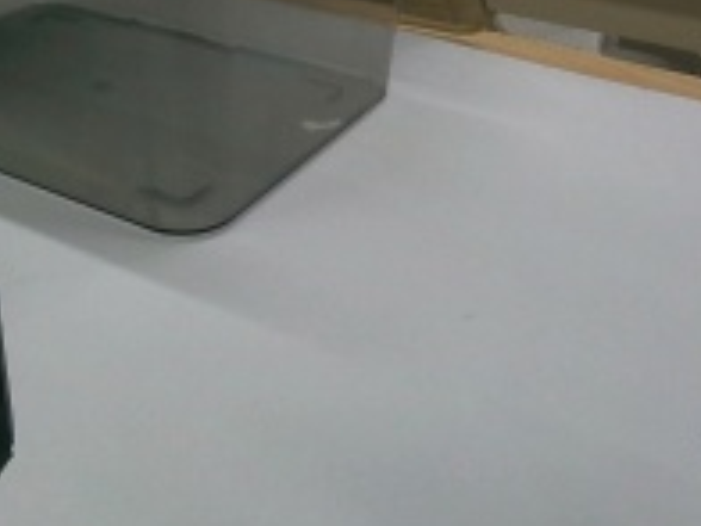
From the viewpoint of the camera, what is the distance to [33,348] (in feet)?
0.693

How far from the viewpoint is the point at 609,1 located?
1381mm

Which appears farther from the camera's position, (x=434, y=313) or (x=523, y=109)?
(x=523, y=109)

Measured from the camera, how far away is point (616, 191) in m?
0.308

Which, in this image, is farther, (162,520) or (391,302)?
(391,302)

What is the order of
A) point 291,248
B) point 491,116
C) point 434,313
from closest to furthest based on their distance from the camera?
point 434,313 < point 291,248 < point 491,116

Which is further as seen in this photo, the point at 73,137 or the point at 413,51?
the point at 413,51

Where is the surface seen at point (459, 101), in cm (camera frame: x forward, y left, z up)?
(36.7, -5.0, 7.5)

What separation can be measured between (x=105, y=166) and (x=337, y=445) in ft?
0.409

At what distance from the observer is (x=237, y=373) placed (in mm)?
210

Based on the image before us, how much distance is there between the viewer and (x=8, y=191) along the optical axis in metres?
0.273

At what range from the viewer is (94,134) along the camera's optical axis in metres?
0.247

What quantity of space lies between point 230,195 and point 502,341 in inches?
4.02

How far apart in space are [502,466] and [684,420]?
2.15 inches

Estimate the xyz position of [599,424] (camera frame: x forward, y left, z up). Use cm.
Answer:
(20.7, -6.4, -4.2)

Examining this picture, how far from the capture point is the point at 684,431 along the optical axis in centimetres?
20.8

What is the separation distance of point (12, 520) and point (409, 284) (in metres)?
0.134

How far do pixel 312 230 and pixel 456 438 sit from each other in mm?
99

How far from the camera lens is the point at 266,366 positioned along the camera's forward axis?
8.40 inches

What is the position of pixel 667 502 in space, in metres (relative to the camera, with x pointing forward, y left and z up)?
(0.189, -0.074, -0.056)

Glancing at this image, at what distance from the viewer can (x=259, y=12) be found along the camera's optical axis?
0.788ft

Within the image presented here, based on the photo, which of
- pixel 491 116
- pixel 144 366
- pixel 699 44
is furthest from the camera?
pixel 699 44

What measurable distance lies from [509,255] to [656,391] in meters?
0.068
